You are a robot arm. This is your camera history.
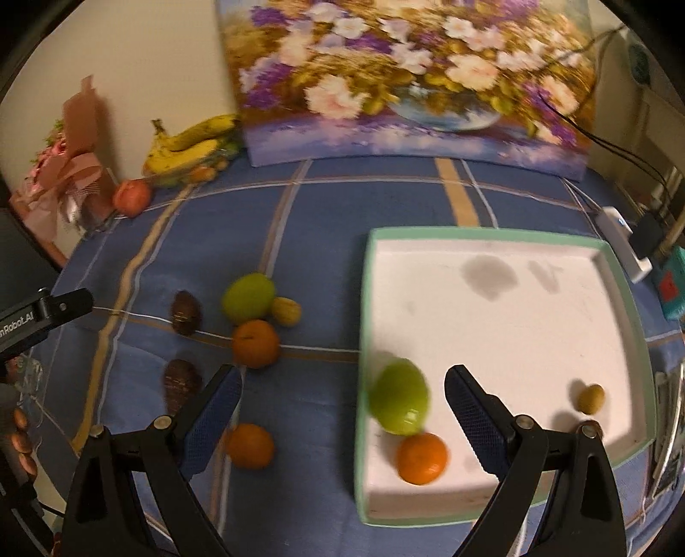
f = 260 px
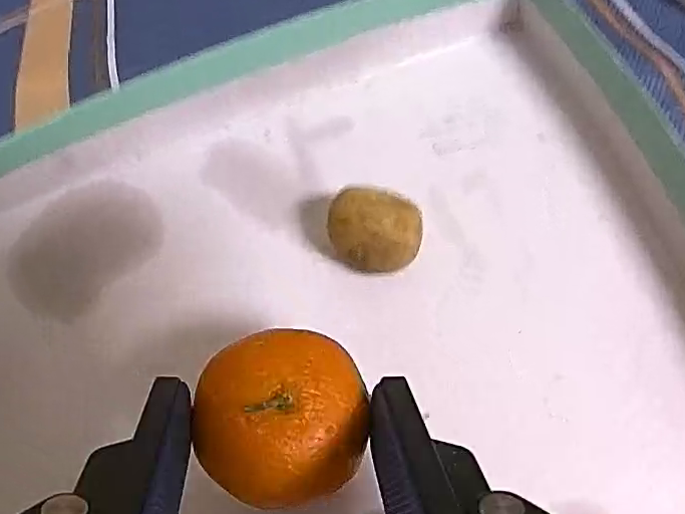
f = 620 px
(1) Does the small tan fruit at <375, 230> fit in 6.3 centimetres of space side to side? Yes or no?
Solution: yes
